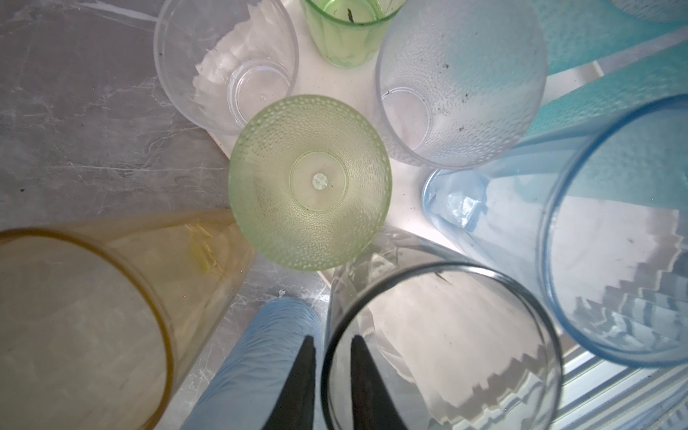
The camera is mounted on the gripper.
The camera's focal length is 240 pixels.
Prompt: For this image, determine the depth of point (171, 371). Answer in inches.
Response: 3.2

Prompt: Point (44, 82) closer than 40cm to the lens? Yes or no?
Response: yes

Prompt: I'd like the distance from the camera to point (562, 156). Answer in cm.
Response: 8.2

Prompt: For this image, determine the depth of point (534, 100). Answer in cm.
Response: 11.3

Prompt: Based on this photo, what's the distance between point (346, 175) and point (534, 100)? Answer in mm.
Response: 90

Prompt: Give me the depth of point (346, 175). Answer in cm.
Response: 11.3

